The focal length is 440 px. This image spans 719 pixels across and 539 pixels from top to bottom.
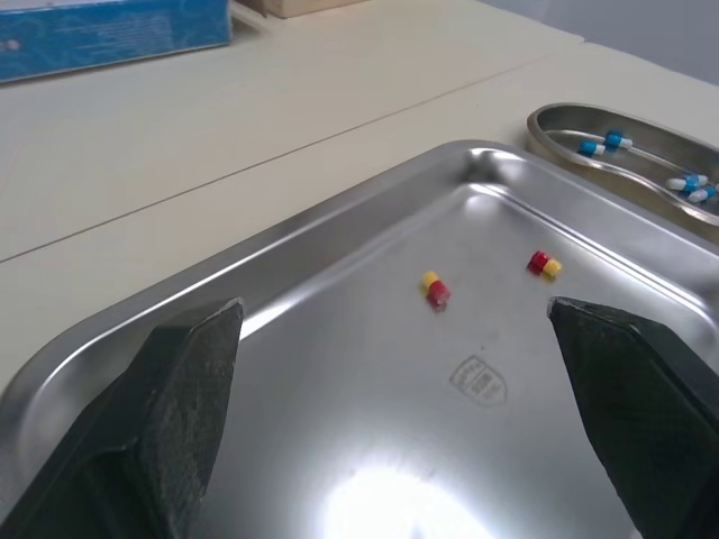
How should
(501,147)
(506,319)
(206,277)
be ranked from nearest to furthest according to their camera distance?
(206,277)
(506,319)
(501,147)

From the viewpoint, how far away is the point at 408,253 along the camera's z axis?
0.789 feet

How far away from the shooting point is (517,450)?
16.7 centimetres

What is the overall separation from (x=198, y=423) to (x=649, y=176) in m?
0.369

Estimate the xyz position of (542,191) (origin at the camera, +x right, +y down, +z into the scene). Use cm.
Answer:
(11.2, -5.0, 27.6)

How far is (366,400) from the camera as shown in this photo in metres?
0.175

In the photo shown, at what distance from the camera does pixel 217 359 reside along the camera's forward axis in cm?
8.4

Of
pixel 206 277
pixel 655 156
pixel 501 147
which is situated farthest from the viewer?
pixel 655 156

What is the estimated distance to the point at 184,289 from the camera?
173mm

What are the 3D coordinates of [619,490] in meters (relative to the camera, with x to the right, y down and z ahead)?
(0.044, 0.038, 0.075)

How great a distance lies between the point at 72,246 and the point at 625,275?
0.296 metres

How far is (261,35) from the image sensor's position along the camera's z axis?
1.523 ft

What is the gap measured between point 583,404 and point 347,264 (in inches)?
5.85

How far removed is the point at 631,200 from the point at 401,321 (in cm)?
19.0

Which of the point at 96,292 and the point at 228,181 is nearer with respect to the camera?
the point at 96,292

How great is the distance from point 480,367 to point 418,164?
128mm

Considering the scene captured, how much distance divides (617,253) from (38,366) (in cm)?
28.3

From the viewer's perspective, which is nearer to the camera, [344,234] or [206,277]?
[206,277]

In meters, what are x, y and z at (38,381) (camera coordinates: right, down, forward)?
(-0.104, 0.035, 0.140)

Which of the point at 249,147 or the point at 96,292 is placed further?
the point at 249,147

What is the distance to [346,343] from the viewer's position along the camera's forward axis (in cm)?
19.3

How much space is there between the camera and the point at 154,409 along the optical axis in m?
0.059

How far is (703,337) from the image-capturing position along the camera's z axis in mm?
222
